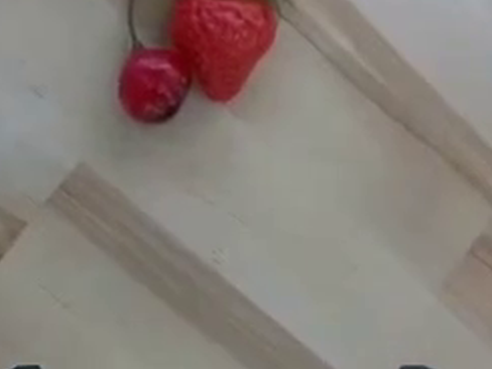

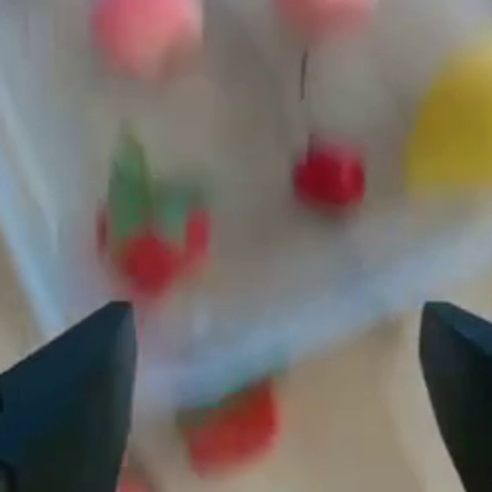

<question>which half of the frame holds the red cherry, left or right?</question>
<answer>right</answer>
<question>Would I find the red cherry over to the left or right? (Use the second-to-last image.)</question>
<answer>left</answer>
